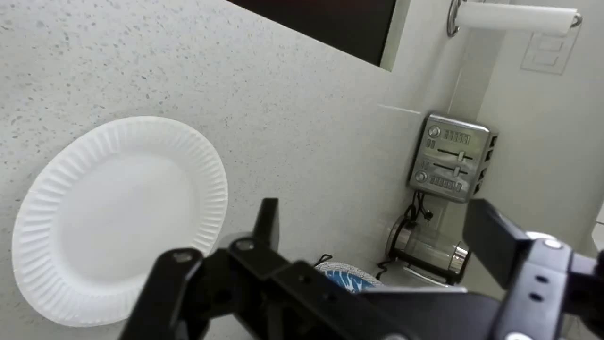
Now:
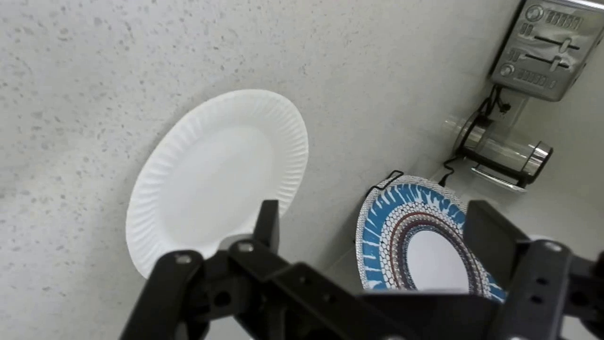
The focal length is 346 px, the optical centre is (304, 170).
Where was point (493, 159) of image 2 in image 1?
[422, 259]
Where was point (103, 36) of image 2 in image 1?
[42, 36]
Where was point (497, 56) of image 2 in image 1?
[412, 165]
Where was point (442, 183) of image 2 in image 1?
[377, 278]
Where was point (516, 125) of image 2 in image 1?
[440, 232]
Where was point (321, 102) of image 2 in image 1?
[243, 157]
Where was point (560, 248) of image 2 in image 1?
on the gripper
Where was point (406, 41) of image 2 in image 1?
[322, 125]
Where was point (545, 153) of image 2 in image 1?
[465, 251]
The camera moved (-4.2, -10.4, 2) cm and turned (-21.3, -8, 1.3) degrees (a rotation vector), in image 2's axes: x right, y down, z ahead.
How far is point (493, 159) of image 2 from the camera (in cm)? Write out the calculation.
Same point in image 1: (422, 259)
Lens distortion: small
Corrected for the turn = (422, 259) rotated by (21.3, 8, -1.3) degrees = (476, 126)
Parallax in y = 126 - 159 = -33 px
Pixels from centre = 126 - 170 = -44 px
Depth = (focal length * move down - pixels from centre * move ahead) / parallax = (346 * (-10.4) - (-44) * 2) / (-33) = (-3598.4 - (-88)) / (-33) = -3510.4 / (-33) = 106.4 cm
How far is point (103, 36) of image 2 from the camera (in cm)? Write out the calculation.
Same point in image 1: (42, 36)
Lens distortion: small
Corrected for the turn = (42, 36) rotated by (21.3, 8, -1.3) degrees = (56, -113)
Parallax in y = -113 - 36 = -149 px
Pixels from centre = -113 - 170 = -283 px
Depth = (focal length * move down - pixels from centre * move ahead) / parallax = (346 * (-10.4) - (-283) * 2) / (-149) = (-3598.4 - (-566)) / (-149) = -3032.4 / (-149) = 20.4 cm
